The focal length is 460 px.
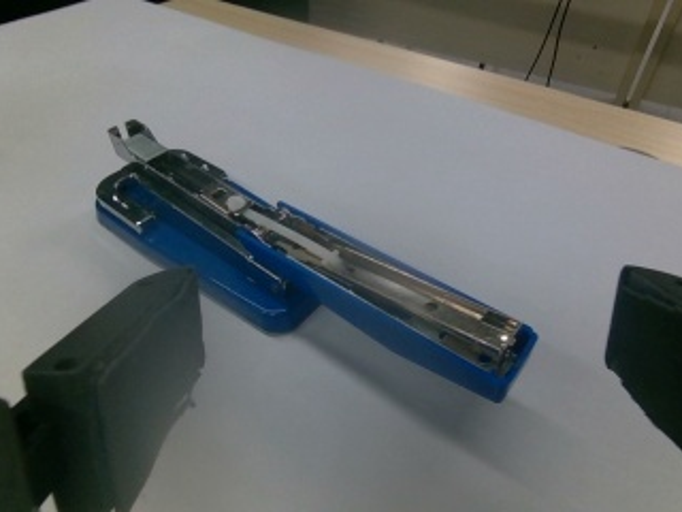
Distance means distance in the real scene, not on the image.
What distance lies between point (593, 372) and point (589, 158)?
15.0 cm

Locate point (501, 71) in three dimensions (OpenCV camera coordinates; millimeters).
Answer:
(473, -541, 1333)

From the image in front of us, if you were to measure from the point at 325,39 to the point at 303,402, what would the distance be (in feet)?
1.33

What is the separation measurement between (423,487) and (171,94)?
1.015 ft

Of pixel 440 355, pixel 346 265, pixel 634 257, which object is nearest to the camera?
pixel 440 355

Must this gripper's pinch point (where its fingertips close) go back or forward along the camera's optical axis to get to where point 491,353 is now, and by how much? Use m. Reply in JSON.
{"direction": "forward", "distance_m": 0.020}

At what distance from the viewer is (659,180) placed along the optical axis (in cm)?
24.8

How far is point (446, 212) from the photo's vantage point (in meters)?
0.23

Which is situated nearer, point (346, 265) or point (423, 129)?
point (346, 265)

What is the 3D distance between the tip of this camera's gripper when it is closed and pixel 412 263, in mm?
100

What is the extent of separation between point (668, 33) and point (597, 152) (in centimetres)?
114.6

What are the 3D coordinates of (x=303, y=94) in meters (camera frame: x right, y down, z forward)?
(-0.026, -0.115, 0.331)

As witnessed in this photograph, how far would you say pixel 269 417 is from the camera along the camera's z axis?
16.0 cm

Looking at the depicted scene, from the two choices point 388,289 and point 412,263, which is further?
point 412,263

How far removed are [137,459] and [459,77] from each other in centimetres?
40.2

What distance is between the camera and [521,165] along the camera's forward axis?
26.2 cm

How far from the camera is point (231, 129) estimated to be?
300 millimetres

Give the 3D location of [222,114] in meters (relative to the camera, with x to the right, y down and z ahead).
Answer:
(-0.079, -0.096, 0.316)

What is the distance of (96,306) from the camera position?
19.9 centimetres

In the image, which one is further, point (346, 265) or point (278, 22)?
point (278, 22)

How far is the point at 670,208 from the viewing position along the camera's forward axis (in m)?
0.23

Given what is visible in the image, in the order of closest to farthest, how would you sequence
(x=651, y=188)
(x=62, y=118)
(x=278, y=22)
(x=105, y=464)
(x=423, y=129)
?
1. (x=105, y=464)
2. (x=651, y=188)
3. (x=423, y=129)
4. (x=62, y=118)
5. (x=278, y=22)

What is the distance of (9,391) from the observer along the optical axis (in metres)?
0.17

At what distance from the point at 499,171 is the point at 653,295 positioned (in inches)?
7.52

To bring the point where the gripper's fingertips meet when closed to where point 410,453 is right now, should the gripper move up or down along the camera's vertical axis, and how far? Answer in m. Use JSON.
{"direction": "down", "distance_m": 0.058}

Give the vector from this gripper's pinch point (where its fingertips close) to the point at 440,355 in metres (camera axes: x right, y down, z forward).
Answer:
(0.016, 0.024, 0.028)

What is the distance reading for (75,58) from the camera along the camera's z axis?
392mm
